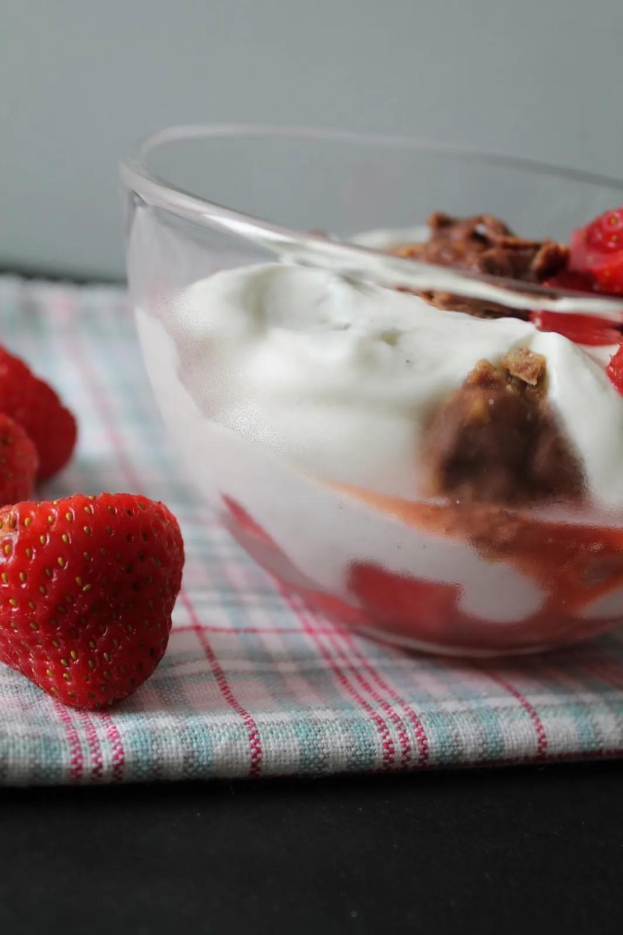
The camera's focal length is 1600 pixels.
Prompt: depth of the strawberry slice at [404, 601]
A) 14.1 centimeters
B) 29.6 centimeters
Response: B) 29.6 centimeters

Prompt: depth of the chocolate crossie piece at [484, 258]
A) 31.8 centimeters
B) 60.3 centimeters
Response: A) 31.8 centimeters

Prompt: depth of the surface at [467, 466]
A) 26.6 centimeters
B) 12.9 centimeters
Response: A) 26.6 centimeters

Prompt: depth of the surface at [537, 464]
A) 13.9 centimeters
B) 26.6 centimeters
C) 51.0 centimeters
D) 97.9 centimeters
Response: B) 26.6 centimeters

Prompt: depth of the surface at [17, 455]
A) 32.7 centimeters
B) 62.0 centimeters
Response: A) 32.7 centimeters

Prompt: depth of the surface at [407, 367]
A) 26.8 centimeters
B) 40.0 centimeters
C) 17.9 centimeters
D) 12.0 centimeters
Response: A) 26.8 centimeters

